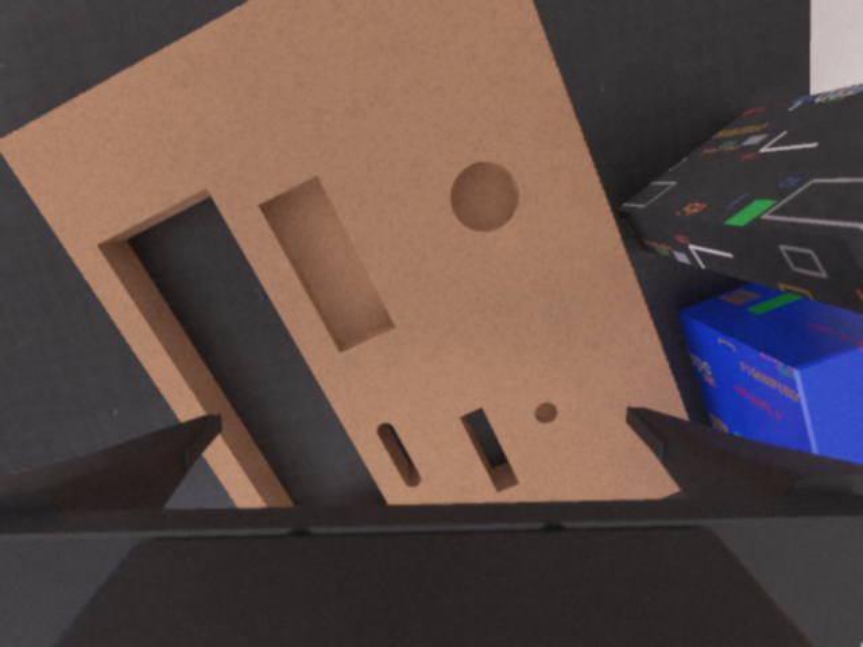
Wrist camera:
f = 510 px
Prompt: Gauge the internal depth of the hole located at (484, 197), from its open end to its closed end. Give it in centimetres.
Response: 0.8

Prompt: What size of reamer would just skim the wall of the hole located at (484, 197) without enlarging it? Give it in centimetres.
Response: 2.3

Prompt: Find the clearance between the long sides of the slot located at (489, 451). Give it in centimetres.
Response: 0.9

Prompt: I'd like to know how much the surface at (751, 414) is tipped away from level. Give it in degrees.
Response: 90

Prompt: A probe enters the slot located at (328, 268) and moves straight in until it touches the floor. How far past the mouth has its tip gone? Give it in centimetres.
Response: 0.8

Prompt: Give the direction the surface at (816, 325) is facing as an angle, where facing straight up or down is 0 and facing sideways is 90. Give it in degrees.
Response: 90

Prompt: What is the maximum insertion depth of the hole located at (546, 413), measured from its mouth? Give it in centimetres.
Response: 0.6

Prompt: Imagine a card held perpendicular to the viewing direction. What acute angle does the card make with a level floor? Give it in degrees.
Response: 15

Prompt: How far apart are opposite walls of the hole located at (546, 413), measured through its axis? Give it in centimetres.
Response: 0.9

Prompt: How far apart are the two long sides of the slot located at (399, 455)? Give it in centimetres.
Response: 0.7

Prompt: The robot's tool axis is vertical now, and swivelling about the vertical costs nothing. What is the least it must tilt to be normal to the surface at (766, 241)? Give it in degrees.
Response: 90

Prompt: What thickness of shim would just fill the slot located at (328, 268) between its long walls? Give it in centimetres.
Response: 2.2

